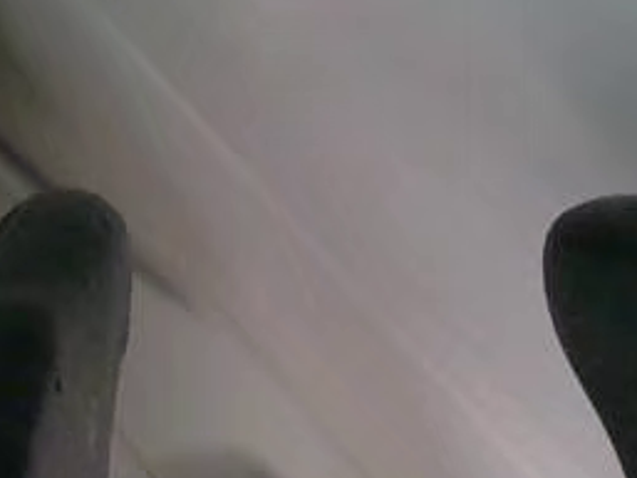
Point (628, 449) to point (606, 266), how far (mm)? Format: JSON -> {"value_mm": 17}
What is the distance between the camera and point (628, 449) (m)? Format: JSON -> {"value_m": 0.091}
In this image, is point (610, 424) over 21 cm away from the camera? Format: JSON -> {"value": false}
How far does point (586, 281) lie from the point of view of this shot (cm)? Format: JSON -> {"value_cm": 9.6}
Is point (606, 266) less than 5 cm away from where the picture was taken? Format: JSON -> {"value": false}
